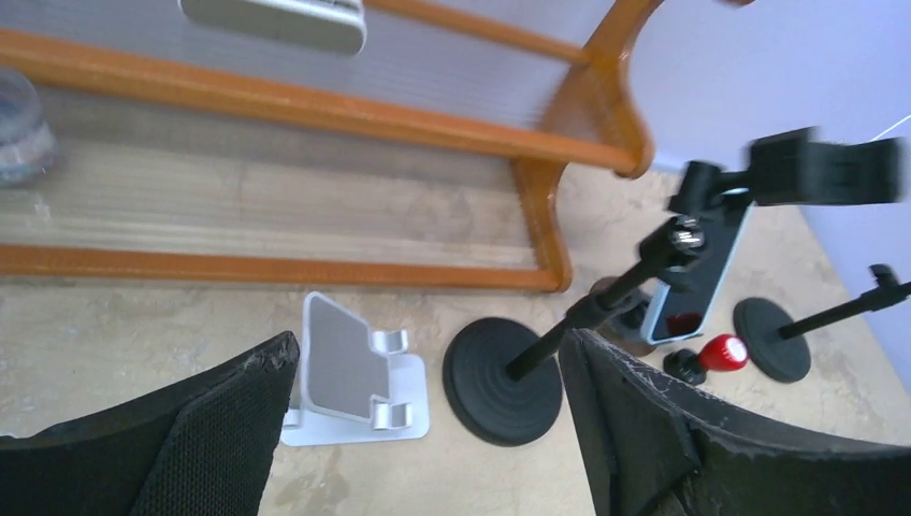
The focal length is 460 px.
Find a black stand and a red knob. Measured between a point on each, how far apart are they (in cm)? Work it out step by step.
Black stand: at (769, 332), depth ≈ 56.6 cm
Red knob: at (722, 355), depth ≈ 43.3 cm
Difference in the image plane ≈ 13.5 cm
Depth difference = 56.6 - 43.3 = 13.3 cm
Total distance = √(difference in the image plane² + depth difference²) = √(13.5² + 13.3²) = 19.0 cm
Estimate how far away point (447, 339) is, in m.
0.407
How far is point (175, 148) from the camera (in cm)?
38.9
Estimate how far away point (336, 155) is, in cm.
45.4
